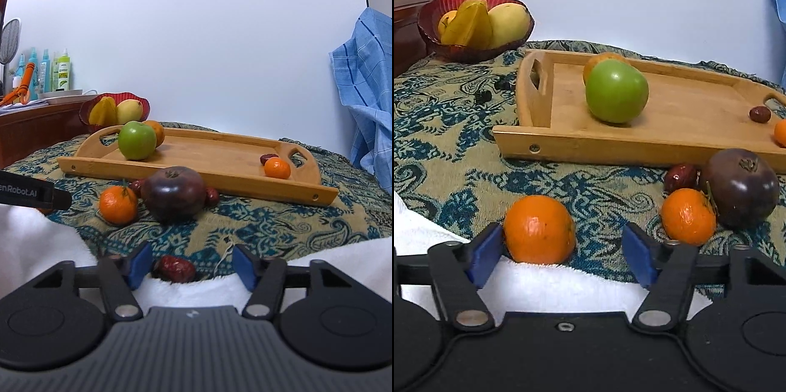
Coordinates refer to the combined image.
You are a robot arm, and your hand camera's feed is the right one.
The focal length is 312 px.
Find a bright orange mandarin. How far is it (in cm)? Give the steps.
Position in the image: (539, 228)
Edge pixels: (537, 194), (540, 265)
Span in pixels = sqrt((540 - 537)^2 + (265 - 194)^2) = 71 px
Actual span: about 3.7 cm
Depth = focal length * actual span / span in pixels = 312 * 3.7 / 71 = 16.3 cm
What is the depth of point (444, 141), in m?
0.266
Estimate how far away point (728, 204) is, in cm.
19.5
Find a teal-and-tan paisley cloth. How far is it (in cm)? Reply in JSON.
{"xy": [407, 141], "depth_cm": 26.7}
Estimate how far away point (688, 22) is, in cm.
73.7
